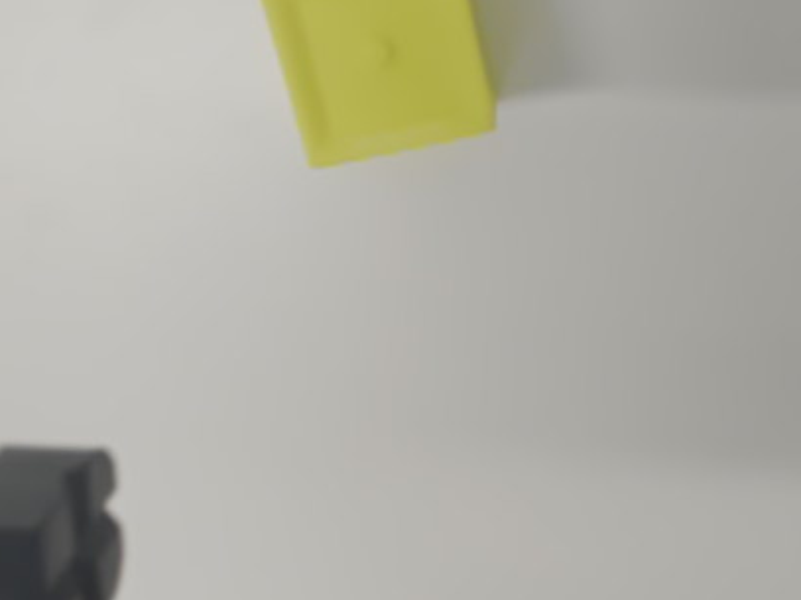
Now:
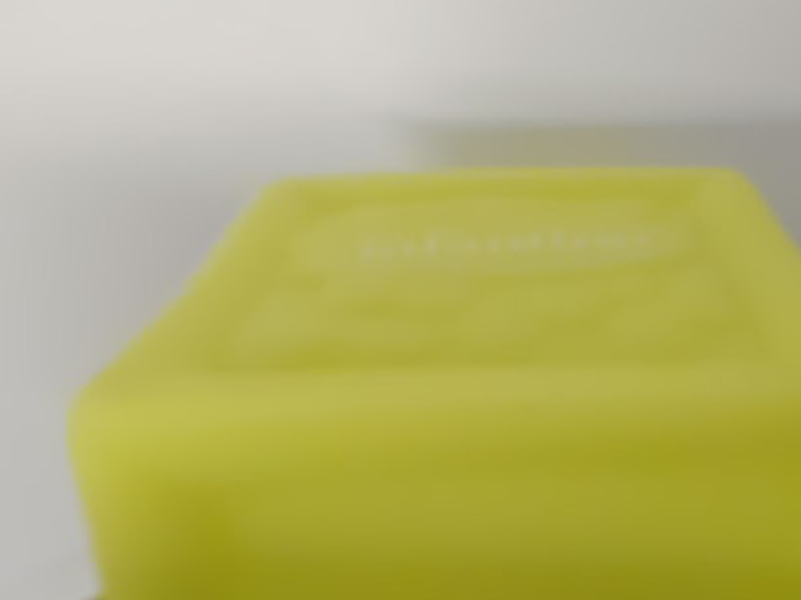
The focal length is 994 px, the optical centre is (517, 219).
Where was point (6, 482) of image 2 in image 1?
[188, 161]
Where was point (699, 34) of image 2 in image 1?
out of view
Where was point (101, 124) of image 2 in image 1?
out of view
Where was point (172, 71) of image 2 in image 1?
out of view
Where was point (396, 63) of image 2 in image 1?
out of view
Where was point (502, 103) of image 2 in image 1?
out of view
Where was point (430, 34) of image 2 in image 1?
out of view
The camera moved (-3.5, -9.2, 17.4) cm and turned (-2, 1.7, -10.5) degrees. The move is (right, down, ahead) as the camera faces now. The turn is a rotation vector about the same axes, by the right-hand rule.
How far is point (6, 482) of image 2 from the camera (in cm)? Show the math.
Match in image 1: (188, 161)
Lens distortion: small
With the camera's turn undone = (188, 161) rotated by (2, -1.7, 10.5) degrees = (173, 63)
Parallax in y = 63 - 482 = -419 px
Pixels from centre = 63 - 219 = -156 px
Depth = (focal length · move down - pixels from centre · move ahead) / parallax = (994 · (-9.2) - (-156) · 17.4) / (-419) = (-9144.8 - (-2714.4)) / (-419) = -6430.4 / (-419) = 15.3 cm
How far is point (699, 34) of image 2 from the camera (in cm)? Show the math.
Match in image 1: out of view, so can't triangulate
Depth by eye ≈ 13.2 cm
